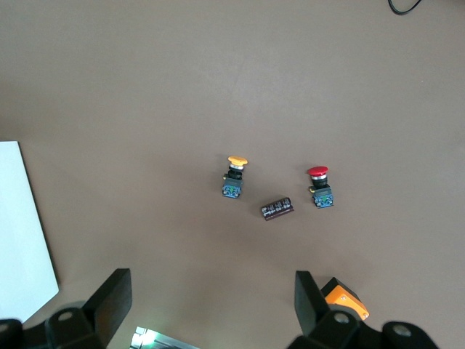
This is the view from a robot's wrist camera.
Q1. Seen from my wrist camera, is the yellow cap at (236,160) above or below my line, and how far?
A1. up 4.5 centimeters

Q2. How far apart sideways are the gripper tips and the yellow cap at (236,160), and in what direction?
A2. right 1.9 centimeters

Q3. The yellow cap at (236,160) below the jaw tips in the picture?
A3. no

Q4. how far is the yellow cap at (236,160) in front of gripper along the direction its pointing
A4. 39.0 centimeters

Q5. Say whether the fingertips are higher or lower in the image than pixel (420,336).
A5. higher

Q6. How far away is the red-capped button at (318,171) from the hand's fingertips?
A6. 42.5 centimeters

